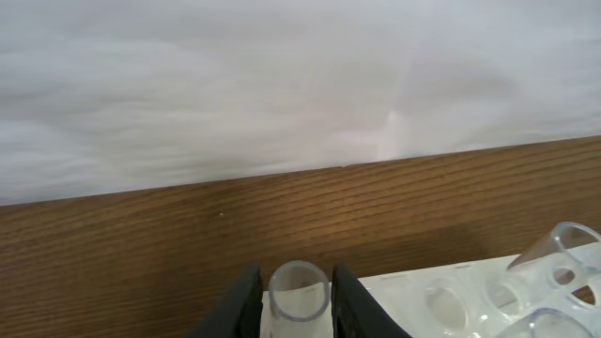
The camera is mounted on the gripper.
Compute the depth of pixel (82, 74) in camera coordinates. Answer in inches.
7.5 inches.

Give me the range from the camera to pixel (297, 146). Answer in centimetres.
26.8 centimetres.

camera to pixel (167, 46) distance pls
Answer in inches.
7.4 inches.

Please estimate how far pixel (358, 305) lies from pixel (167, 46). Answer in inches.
7.3 inches.

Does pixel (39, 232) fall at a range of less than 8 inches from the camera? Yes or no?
No.

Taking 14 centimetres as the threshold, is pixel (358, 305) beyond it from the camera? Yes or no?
No.

